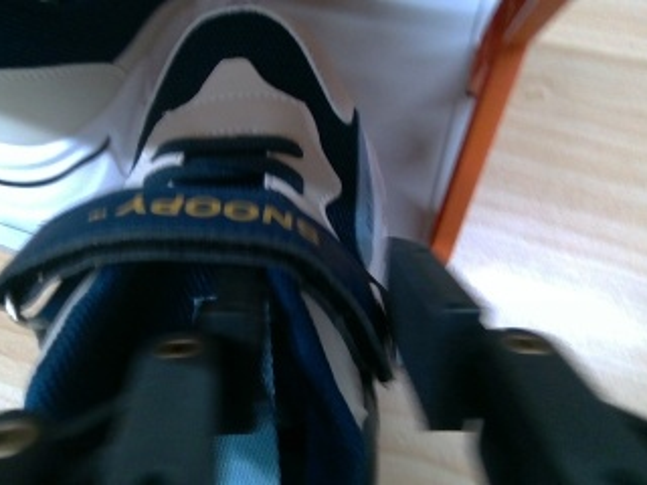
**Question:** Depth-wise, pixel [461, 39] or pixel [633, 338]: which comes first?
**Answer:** Pixel [633, 338]

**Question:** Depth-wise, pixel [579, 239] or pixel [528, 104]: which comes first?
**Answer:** Pixel [579, 239]

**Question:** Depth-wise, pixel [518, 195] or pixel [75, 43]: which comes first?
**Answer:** Pixel [75, 43]

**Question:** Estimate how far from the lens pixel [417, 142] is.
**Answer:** 208 millimeters

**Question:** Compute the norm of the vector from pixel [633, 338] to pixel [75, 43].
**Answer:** 237 millimeters

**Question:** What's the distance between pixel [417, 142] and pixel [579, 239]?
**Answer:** 81 millimeters

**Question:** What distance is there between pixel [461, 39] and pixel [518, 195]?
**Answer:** 91 millimeters

